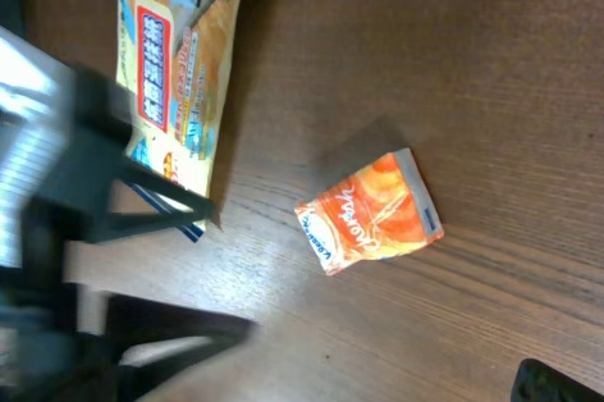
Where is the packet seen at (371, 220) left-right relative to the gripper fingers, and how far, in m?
right by 0.031
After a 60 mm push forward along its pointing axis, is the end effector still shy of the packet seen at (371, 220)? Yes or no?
Yes.
